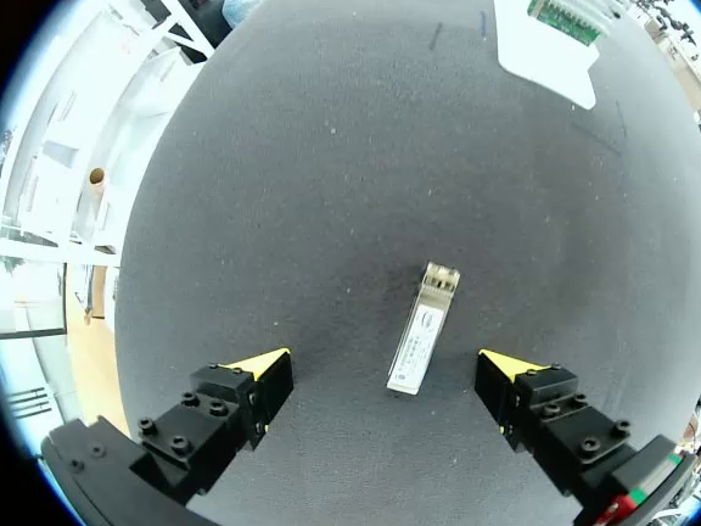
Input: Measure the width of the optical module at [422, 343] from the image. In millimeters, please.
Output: 14
